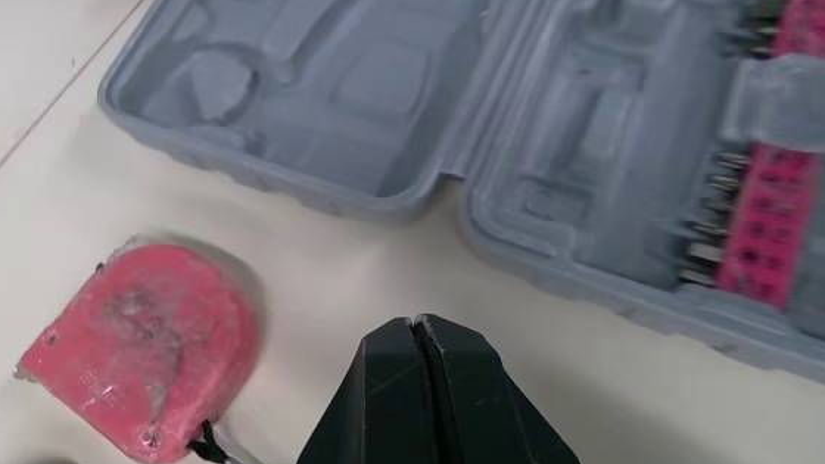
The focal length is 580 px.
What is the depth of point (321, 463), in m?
0.065
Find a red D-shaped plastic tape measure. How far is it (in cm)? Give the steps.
Pixel: (152, 349)
Edges: (93, 424), (212, 263)
Size in the image = sqrt((212 - 93)^2 + (424 - 263)^2) = 200 px
Actual size ≈ 5.7 cm
Distance from the camera = focal length * actual size / size in the image = 580 * 5.7 / 200 = 16.5 cm
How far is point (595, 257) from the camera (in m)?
0.159
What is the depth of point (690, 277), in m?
0.152
